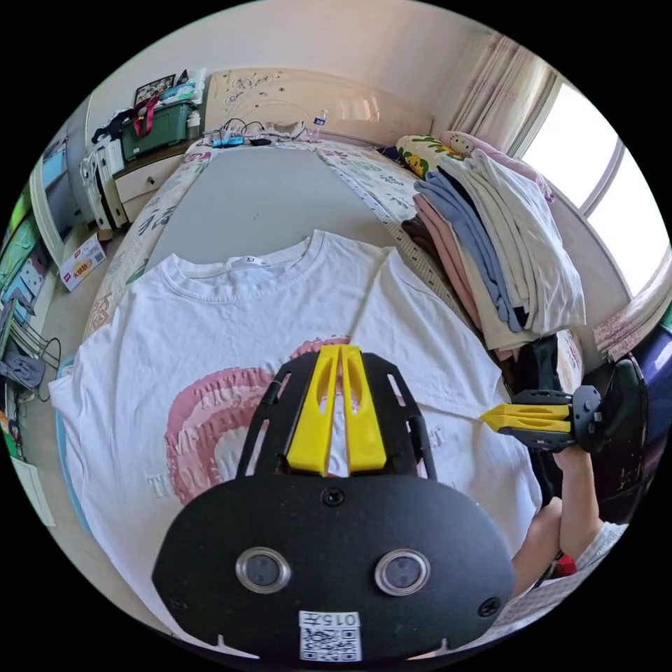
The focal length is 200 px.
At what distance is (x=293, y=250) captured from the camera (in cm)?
28.3

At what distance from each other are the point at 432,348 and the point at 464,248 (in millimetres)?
245

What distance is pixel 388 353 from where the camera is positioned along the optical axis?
0.23 metres

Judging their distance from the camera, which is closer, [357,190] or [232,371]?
[232,371]

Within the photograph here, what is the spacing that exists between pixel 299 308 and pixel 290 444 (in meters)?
0.19

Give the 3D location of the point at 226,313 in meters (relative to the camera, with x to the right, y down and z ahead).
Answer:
(-0.132, -0.034, 0.207)

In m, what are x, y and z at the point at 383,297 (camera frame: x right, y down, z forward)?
(0.064, -0.064, 0.270)

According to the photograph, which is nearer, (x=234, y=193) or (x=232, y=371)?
(x=232, y=371)

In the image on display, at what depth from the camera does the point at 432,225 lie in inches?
13.97

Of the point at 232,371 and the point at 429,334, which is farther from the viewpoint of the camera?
the point at 429,334

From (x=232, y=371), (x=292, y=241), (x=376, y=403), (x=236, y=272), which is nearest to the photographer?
(x=376, y=403)

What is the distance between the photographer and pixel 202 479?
0.12 m

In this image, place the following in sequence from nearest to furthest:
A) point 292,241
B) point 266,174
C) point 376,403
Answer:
1. point 376,403
2. point 292,241
3. point 266,174

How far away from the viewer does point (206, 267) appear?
0.758 ft

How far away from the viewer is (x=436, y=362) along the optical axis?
239mm

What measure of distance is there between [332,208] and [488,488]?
22.99 inches

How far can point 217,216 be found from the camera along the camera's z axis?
0.29m

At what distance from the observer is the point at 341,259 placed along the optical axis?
0.30 m

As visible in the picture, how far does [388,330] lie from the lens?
246 millimetres

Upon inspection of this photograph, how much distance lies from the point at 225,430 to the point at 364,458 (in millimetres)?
152

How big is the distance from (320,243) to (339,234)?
0.223 feet

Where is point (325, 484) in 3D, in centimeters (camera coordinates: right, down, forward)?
(-0.4, 4.1, 4.9)

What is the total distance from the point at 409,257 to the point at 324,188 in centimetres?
32.5
